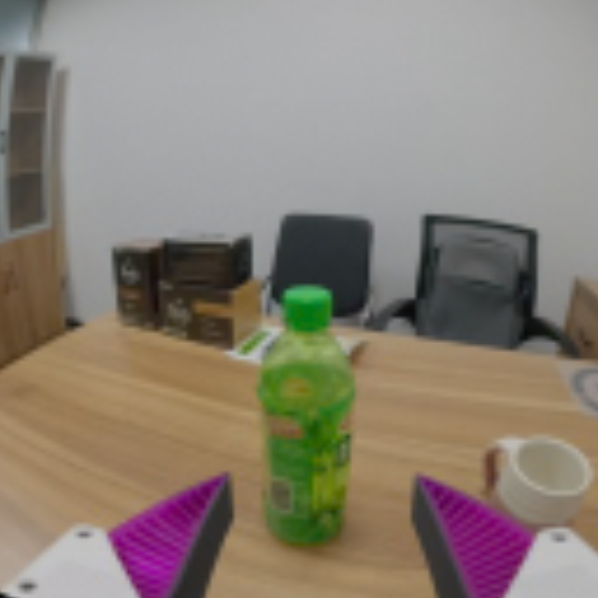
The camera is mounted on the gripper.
How far into the scene is the green plastic bottle at column 306, row 422, counting from the camera? [m] No need to be exact.
Roughly 0.25 m
Please compute the straight-line distance between the wooden cabinet at column 2, row 207 and the white cup at column 544, row 474. [m] No need to be exact.
Roughly 2.85 m
Estimate, in the real 3D scene, the distance from the wooden table at column 77, row 441 to the green plastic bottle at column 306, row 422. [m] No need to be exact.
Roughly 0.33 m
Estimate the distance from the camera to the wooden table at column 77, row 441. [m] No need to be exact.
Roughly 0.41 m
